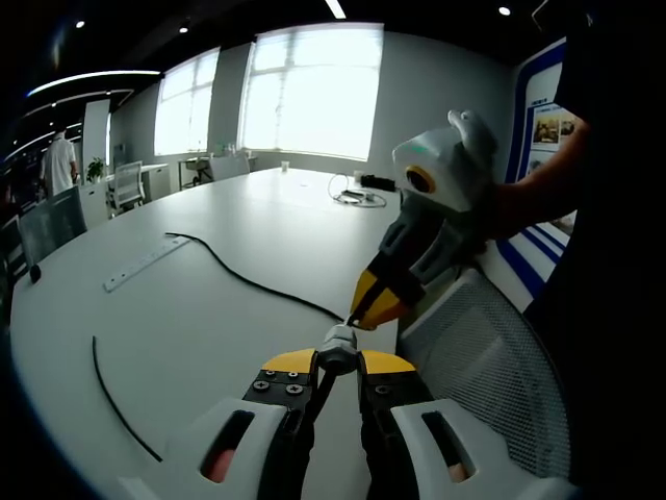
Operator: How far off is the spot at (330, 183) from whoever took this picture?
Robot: The spot at (330, 183) sits about 146.4 centimetres away.
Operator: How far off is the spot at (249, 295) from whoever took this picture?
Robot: The spot at (249, 295) sits about 38.2 centimetres away.
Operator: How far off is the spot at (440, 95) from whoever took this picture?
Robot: The spot at (440, 95) sits about 171.0 centimetres away.
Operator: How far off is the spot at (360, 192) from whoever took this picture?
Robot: The spot at (360, 192) sits about 131.2 centimetres away.
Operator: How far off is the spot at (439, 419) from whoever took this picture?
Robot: The spot at (439, 419) sits about 5.0 centimetres away.
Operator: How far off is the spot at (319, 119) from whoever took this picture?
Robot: The spot at (319, 119) sits about 230.3 centimetres away.
